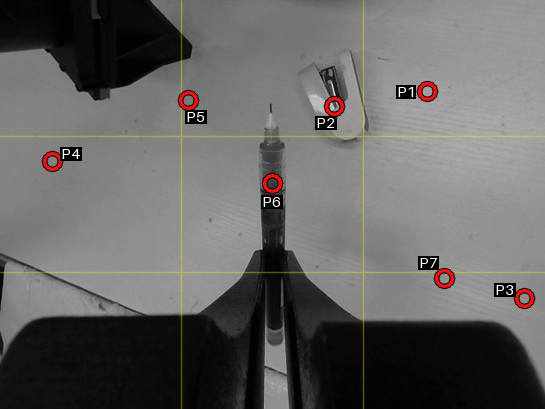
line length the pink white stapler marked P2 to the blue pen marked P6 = 145 mm
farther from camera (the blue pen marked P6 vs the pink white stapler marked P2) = the pink white stapler
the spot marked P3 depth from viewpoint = 234 mm
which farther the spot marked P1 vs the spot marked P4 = the spot marked P4
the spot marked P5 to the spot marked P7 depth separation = 53 mm
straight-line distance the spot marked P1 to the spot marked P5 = 200 mm
